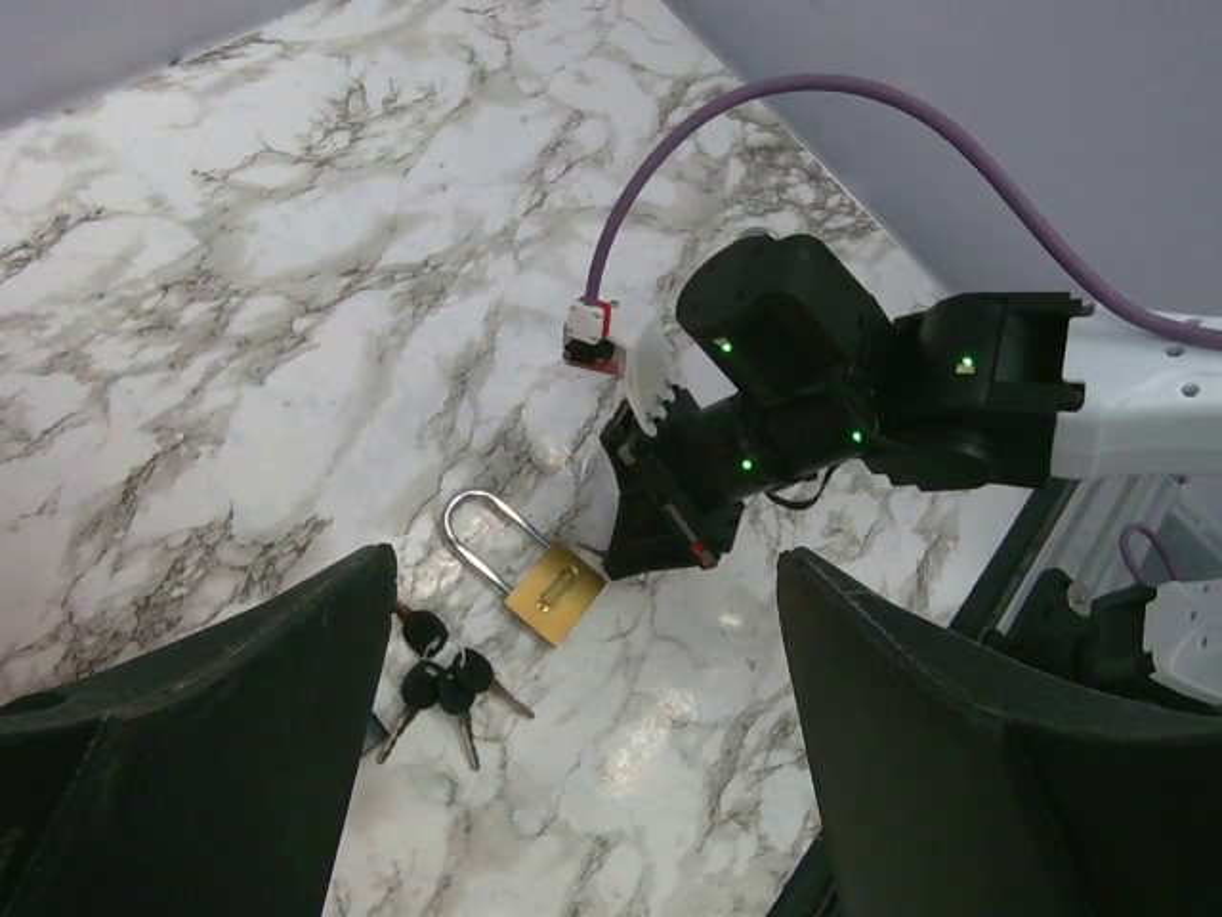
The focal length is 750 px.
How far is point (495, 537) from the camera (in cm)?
50.0
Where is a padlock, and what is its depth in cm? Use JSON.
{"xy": [562, 583], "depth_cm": 48.8}
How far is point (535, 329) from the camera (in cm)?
55.9
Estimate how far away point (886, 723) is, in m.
0.090
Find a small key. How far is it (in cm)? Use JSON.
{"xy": [417, 688], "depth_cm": 44.2}
